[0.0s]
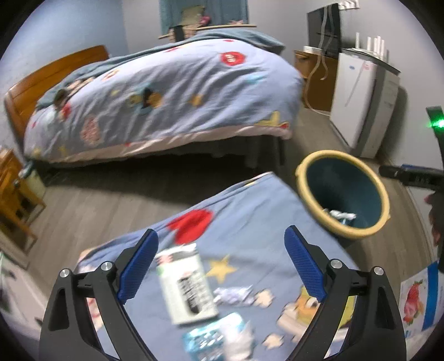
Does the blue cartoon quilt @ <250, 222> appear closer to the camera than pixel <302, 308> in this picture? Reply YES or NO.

NO.

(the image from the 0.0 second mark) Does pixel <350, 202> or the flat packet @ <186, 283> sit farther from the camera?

pixel <350, 202>

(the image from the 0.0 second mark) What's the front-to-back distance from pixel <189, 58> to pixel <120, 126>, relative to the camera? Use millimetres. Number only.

120

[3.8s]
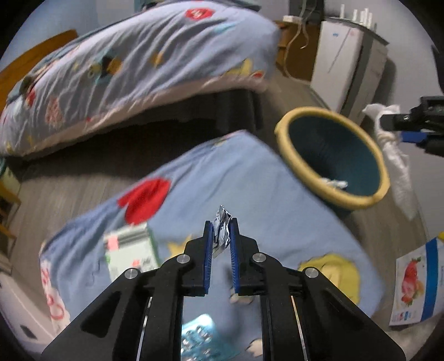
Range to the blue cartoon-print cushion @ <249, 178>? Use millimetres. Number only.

258

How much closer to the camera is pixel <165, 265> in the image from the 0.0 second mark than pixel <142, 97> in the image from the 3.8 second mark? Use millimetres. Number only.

115

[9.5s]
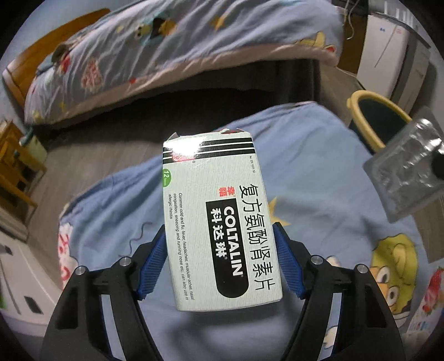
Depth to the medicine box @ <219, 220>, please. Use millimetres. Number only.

105

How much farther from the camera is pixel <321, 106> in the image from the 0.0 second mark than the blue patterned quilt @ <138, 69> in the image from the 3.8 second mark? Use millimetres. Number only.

835

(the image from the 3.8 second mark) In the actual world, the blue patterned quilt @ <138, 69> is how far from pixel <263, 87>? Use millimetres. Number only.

328

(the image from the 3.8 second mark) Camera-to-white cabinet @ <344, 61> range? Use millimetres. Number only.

498

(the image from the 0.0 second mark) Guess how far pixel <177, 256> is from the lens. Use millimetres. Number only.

260

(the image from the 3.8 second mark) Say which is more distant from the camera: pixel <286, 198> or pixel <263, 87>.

pixel <263, 87>

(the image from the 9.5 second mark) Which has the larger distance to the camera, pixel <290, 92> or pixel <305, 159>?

pixel <290, 92>

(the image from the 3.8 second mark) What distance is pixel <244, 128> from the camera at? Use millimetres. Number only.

506

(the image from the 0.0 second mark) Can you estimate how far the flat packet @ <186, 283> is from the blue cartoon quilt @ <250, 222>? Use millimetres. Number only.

162

